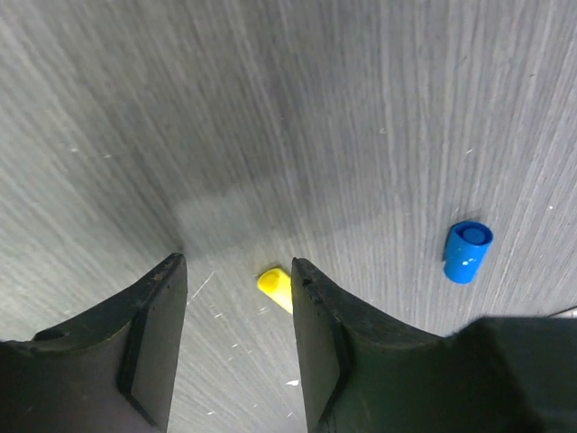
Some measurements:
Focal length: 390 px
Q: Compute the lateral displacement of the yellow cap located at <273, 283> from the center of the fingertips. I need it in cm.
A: right: 1.6
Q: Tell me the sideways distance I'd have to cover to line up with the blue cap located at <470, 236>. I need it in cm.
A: right: 10.5
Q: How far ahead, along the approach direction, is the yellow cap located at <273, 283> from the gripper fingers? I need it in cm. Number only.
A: 0.5
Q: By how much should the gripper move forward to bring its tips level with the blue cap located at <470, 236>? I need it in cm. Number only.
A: 2.4
